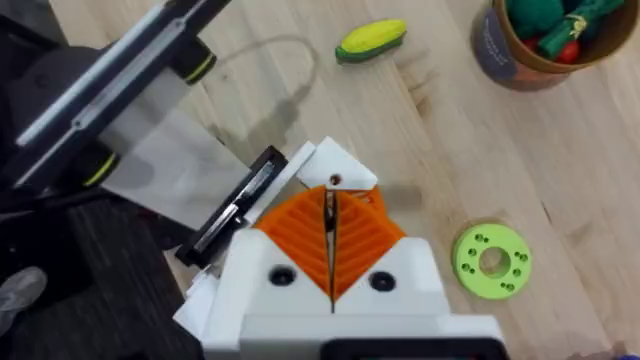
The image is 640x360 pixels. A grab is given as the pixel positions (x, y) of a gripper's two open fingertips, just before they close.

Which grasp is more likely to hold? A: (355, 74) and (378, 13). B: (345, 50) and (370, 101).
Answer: A

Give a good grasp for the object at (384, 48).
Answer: [[359, 22], [377, 64]]

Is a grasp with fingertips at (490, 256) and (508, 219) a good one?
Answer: Yes

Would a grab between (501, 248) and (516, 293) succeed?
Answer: No

